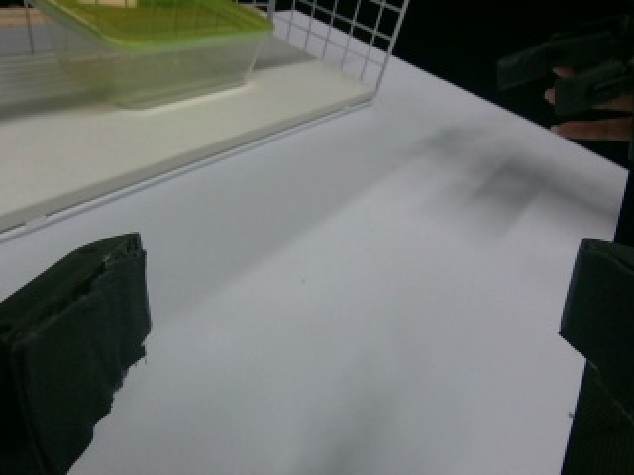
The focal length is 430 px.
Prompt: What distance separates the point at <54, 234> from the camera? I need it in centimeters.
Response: 21.1 cm

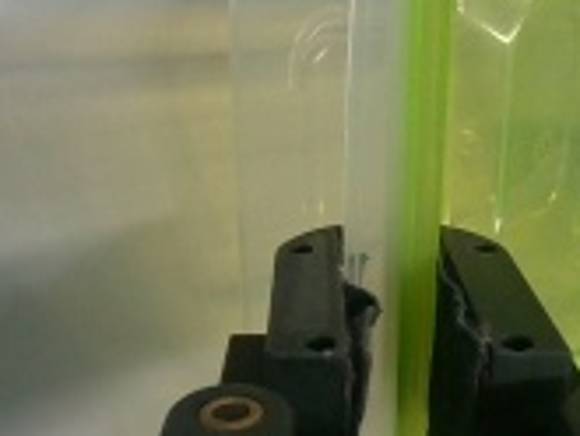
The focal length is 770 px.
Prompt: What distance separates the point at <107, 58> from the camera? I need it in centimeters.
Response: 16.5 cm

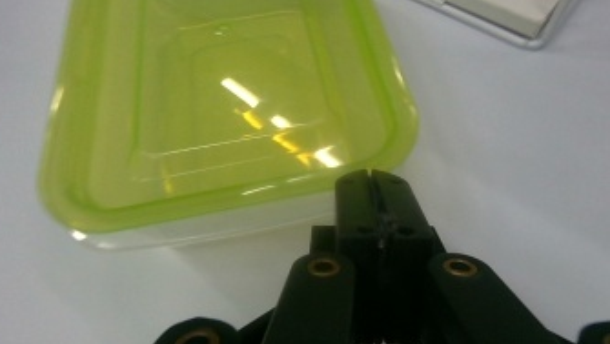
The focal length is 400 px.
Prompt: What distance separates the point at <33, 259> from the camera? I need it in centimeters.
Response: 15.8 cm

